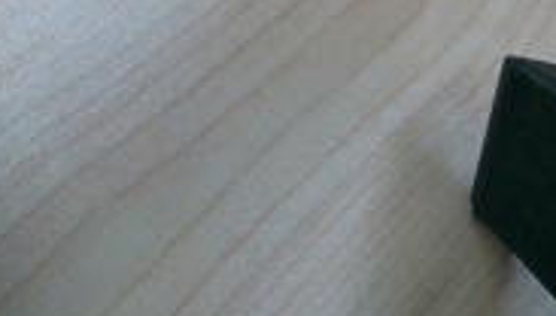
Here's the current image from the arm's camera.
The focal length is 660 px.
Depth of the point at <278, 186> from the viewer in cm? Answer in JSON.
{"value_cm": 10.1}
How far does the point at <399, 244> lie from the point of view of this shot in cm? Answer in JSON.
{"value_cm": 10.2}
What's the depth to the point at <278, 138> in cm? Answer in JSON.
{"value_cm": 10.3}
